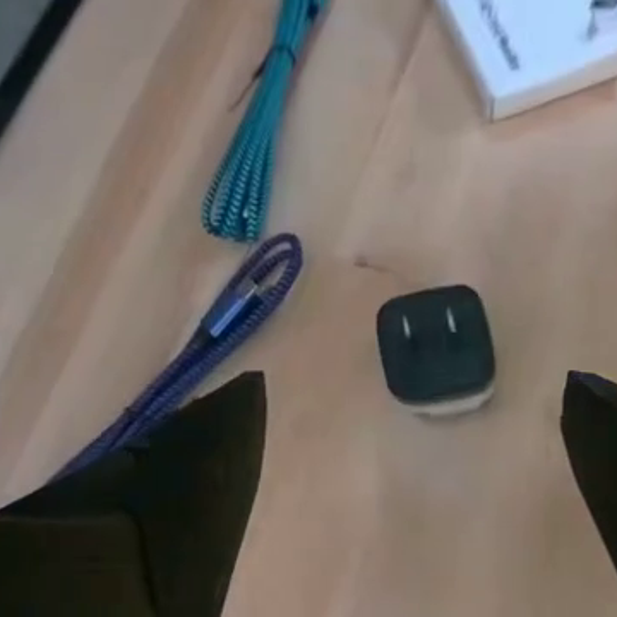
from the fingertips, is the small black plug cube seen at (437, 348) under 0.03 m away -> no
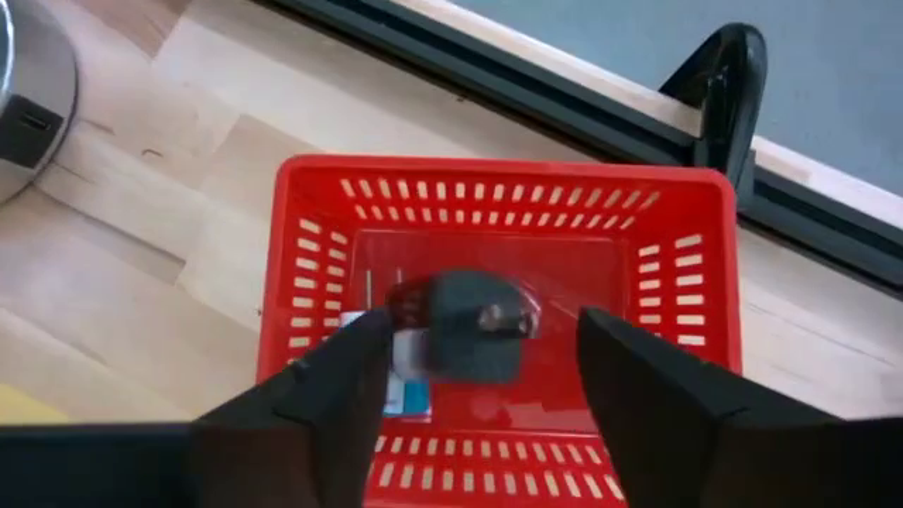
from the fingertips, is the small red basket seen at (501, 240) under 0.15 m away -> yes
